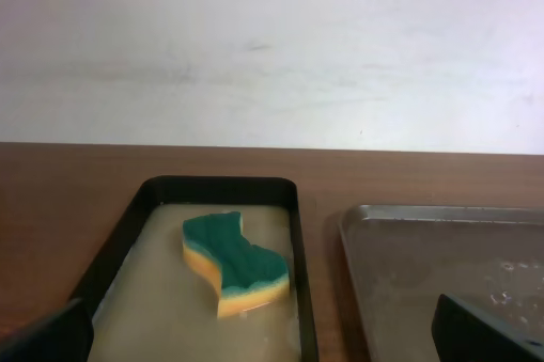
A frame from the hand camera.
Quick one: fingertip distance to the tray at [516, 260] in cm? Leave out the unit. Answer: 38.8
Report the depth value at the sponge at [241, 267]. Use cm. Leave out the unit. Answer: 30.9
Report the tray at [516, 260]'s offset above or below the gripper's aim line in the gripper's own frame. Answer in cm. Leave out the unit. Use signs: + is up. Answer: -15.4
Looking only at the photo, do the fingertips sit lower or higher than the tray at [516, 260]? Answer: lower
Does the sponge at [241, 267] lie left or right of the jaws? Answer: left
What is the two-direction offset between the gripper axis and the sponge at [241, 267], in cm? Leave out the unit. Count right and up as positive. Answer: (-2.1, -12.3)
